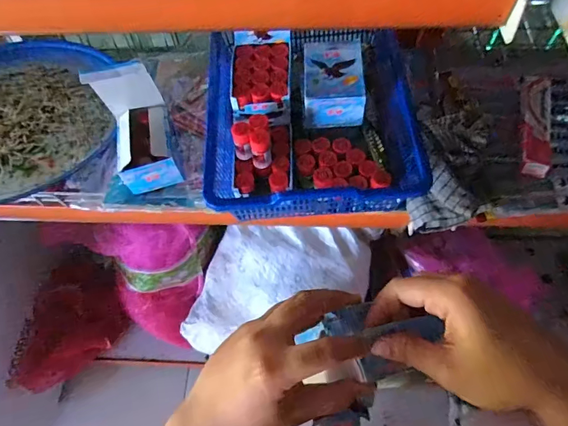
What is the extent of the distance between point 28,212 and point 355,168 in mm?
492

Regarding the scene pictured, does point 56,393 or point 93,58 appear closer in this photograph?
point 93,58

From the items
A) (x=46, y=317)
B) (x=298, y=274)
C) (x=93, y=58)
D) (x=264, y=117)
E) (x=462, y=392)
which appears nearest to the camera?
(x=462, y=392)

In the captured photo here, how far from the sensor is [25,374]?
107.1 cm

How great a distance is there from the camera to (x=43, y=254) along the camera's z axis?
106.9cm

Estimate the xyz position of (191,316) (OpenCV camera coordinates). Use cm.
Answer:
(-23.1, 25.9, 102.4)

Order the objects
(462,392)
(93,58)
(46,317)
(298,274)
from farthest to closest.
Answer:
(46,317) > (298,274) > (93,58) > (462,392)

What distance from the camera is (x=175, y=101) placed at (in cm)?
64.5

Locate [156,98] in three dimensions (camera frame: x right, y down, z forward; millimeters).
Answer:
(-178, -160, 572)

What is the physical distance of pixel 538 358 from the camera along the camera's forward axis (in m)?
1.072

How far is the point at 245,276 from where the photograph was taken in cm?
94.7

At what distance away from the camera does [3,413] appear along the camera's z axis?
1047mm

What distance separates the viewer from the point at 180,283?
101.8cm

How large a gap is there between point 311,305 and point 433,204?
304mm

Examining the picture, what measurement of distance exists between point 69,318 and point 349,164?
100.4 centimetres

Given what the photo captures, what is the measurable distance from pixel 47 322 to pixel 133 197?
75.2cm

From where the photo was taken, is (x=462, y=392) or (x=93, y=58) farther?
(x=93, y=58)

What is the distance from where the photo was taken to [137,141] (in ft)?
1.827

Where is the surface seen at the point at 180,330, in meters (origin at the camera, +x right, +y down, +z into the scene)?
(-0.265, 0.300, 1.045)

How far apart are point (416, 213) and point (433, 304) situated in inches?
11.18

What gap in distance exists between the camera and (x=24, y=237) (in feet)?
3.297

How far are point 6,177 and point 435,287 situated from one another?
62.2 cm

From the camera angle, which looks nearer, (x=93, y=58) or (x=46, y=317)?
(x=93, y=58)
